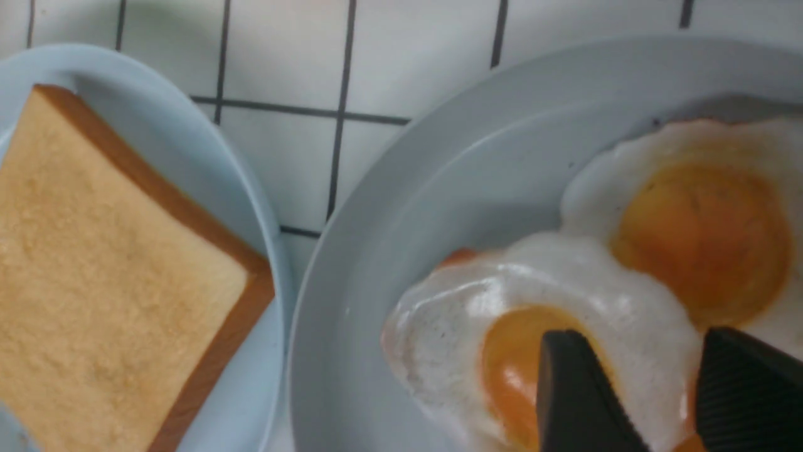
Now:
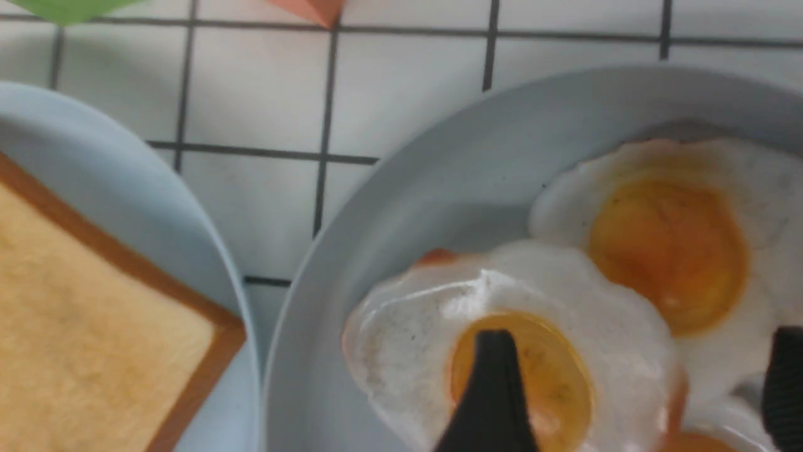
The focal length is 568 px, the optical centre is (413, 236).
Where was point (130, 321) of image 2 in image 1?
[178, 261]
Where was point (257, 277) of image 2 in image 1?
[286, 227]
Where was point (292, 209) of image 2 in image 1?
[316, 165]
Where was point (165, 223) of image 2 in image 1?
[211, 174]
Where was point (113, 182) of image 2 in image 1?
[168, 136]
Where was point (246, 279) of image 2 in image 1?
[277, 228]
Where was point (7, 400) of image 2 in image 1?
[91, 320]
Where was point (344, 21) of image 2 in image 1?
out of view
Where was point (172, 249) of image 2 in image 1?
[216, 198]
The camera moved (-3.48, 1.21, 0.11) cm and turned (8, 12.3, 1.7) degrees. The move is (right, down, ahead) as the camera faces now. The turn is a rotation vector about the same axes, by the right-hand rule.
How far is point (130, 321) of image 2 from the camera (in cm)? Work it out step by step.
Match in image 1: (178, 261)
Lens distortion: small
With the camera's turn undone = (178, 261) rotated by (-8, -12.3, -1.7) degrees = (14, 360)
Parallax in x = 14 - 130 = -116 px
Pixels from centre = 14 - 413 = -399 px
Depth = (focal length * move right - pixels from centre * move ahead) / parallax = (568 * (-3.48) - (-399) * 0.11) / (-116) = (-1976.64 - (-43.89)) / (-116) = -1932.75 / (-116) = 16.7 cm
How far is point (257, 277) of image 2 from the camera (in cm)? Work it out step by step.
Match in image 1: (286, 227)
Lens distortion: small
With the camera's turn undone = (286, 227) rotated by (-8, -12.3, -1.7) degrees = (148, 315)
Parallax in x = 148 - 257 = -109 px
Pixels from centre = 148 - 413 = -265 px
Depth = (focal length * move right - pixels from centre * move ahead) / parallax = (568 * (-3.48) - (-265) * 0.11) / (-109) = (-1976.64 - (-29.15)) / (-109) = -1947.49 / (-109) = 17.9 cm
